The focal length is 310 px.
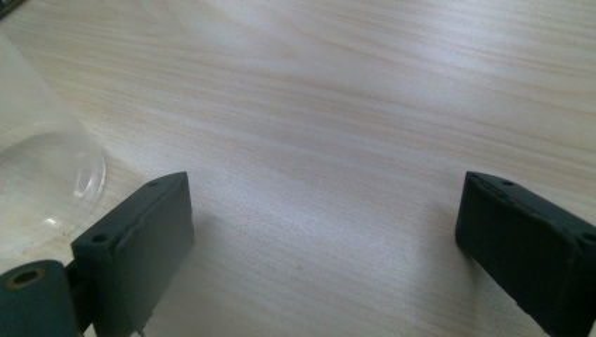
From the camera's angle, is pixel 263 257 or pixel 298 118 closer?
pixel 263 257

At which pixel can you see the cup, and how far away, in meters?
[38, 174], 0.115 meters

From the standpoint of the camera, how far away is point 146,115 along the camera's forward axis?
0.430ft

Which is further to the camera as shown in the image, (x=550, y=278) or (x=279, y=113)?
(x=279, y=113)

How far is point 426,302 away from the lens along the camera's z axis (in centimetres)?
9.8

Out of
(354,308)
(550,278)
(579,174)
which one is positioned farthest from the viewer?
(579,174)

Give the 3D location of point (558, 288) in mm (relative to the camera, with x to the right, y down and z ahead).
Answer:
(52, 24, 61)

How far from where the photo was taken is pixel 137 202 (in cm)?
6.9

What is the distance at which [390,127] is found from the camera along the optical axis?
12.8 centimetres

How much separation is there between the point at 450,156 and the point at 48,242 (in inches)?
6.06

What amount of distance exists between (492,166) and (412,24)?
0.274ft

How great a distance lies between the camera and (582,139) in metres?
0.125

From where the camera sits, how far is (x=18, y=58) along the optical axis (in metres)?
0.144

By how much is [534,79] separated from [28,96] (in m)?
0.227

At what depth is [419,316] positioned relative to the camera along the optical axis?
9.6 cm

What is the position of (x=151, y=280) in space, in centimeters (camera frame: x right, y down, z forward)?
(-3.2, 2.5, 6.7)

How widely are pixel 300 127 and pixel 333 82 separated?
29 mm

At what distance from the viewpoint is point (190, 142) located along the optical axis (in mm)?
125
